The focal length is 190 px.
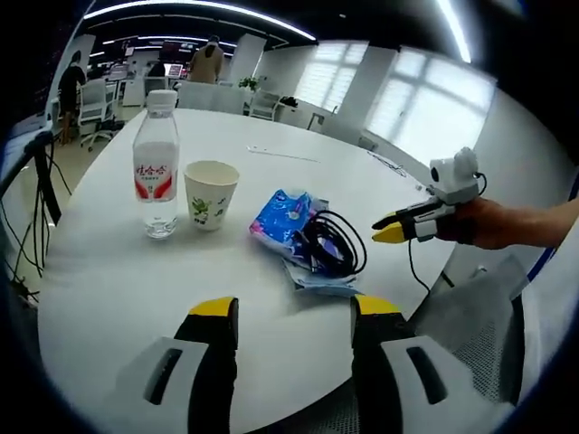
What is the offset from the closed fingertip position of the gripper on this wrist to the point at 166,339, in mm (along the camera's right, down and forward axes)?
(-54, 3, -69)

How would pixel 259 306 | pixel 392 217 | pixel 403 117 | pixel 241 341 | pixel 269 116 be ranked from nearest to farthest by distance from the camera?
pixel 241 341 < pixel 259 306 < pixel 392 217 < pixel 403 117 < pixel 269 116

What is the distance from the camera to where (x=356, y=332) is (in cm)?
8.0

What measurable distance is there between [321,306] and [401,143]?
2841 millimetres

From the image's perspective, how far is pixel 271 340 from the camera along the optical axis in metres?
0.164

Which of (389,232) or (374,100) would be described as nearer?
(389,232)

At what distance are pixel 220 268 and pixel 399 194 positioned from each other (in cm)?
86.6

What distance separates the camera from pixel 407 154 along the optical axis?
2.268 m

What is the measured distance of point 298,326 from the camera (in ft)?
0.614

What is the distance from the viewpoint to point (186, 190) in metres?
0.214

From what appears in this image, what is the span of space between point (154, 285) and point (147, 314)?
36 millimetres

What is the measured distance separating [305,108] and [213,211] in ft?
14.163

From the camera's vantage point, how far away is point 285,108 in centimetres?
310.1

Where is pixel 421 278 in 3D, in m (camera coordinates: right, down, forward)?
(0.281, 0.138, 0.343)

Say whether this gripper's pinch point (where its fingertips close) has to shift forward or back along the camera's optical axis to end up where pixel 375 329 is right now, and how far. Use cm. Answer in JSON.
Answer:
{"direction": "back", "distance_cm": 5.1}

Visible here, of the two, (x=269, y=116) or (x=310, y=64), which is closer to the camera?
(x=269, y=116)

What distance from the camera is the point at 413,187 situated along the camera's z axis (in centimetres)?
120.9

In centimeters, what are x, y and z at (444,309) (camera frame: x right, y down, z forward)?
(27.5, 17.2, 23.9)

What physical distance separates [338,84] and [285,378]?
418.1 cm

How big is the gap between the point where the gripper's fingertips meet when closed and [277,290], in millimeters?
103

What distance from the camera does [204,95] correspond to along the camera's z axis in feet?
2.924

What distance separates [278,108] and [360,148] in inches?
90.19

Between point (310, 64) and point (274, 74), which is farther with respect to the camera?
point (274, 74)

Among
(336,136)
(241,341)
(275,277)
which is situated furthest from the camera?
(336,136)

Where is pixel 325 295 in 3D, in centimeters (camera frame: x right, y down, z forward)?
(4.0, 10.4, 23.5)

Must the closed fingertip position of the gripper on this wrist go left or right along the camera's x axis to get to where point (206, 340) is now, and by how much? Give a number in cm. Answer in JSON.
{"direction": "left", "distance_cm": 3.7}

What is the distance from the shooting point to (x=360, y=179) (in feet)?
2.402
